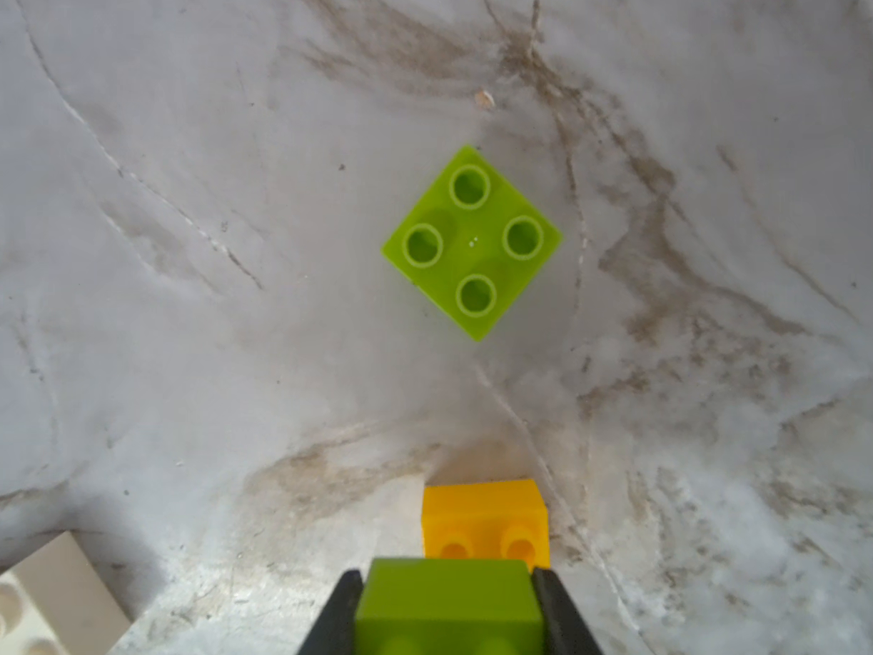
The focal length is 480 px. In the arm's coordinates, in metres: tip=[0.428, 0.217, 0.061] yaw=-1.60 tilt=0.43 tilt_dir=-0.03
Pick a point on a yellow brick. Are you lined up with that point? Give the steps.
Yellow brick: pixel (481, 519)
Going straight down, the gripper lands at: (452, 596)
Gap right in the image: about 0.007 m
Gap up in the image: about 0.005 m
Image right, in the arm's axes = (cos(yaw), sin(yaw)) = (cos(-1.60), sin(-1.60)) = (-0.029, -1.000)
Image up, in the arm's axes = (-sin(yaw), cos(yaw)) = (1.000, -0.029)
Move = gap right * image right + gap up * image up = 0.007 * (-0.029, -1.000) + 0.005 * (1.000, -0.029) = (0.005, -0.007) m
New position = tip + move = (0.428, 0.217) + (0.005, -0.007) = (0.433, 0.210) m
Length of the move = sqrt(0.005^2 + (-0.007)^2) = 0.009 m
Lined up (within 0.02 m)? 0.009 < 0.02, so yes
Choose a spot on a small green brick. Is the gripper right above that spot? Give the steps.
Small green brick: pixel (471, 243)
Going straight down, the gripper lands at: (452, 596)
Gap right in the image: about 0.005 m
Gap up in the image: about 0.067 m
Image right, in the arm's axes = (cos(yaw), sin(yaw)) = (cos(-1.60), sin(-1.60)) = (-0.029, -1.000)
Image up, in the arm's axes = (-sin(yaw), cos(yaw)) = (1.000, -0.029)
Move = gap right * image right + gap up * image up = 0.005 * (-0.029, -1.000) + 0.067 * (1.000, -0.029) = (0.067, -0.007) m
New position = tip + move = (0.428, 0.217) + (0.067, -0.007) = (0.495, 0.210) m
Length of the move = sqrt(0.067^2 + (-0.007)^2) = 0.067 m
Lined up (within 0.02 m)? 0.067 >= 0.02, so no
